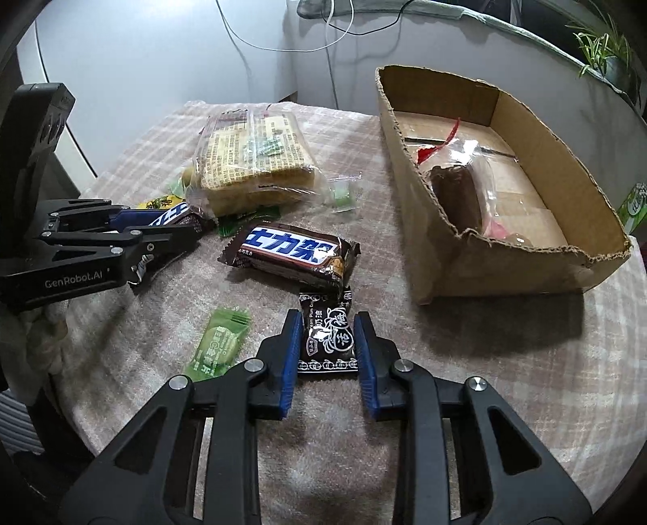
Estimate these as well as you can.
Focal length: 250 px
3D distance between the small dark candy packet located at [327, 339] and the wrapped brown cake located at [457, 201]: 0.093 metres
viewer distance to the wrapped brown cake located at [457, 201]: 0.110 metres
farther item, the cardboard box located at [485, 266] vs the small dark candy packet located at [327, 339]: The small dark candy packet
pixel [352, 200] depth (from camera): 0.166 metres
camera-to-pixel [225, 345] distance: 0.115 metres
